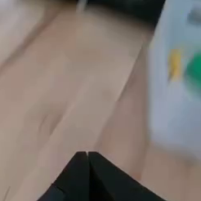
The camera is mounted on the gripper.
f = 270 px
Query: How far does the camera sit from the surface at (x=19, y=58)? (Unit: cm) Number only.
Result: 31.0
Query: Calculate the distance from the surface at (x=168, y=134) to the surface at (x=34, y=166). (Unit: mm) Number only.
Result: 132
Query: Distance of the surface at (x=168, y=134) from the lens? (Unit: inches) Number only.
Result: 10.4
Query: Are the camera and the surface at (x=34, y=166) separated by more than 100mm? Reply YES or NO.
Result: YES
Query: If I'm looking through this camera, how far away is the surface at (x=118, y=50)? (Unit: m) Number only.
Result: 0.367
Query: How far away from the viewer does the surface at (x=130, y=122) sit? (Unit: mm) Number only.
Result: 284
